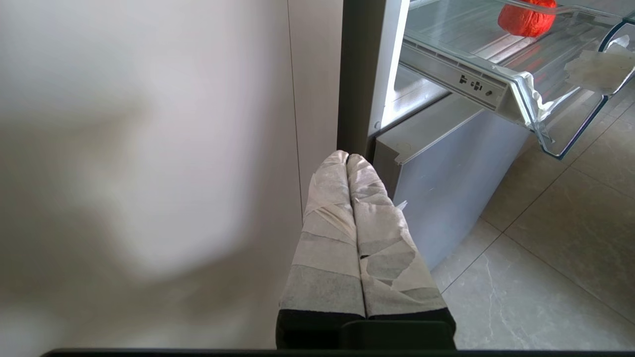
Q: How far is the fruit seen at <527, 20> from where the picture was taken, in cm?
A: I'd estimate 51 cm.
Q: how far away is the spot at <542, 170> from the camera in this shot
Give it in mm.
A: About 1479 mm.
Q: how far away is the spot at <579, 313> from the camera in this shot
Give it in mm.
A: 1085 mm.
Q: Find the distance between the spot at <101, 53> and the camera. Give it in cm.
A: Roughly 21 cm.
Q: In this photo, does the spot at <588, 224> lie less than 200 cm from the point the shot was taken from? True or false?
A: True.
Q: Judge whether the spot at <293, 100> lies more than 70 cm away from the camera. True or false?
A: False.
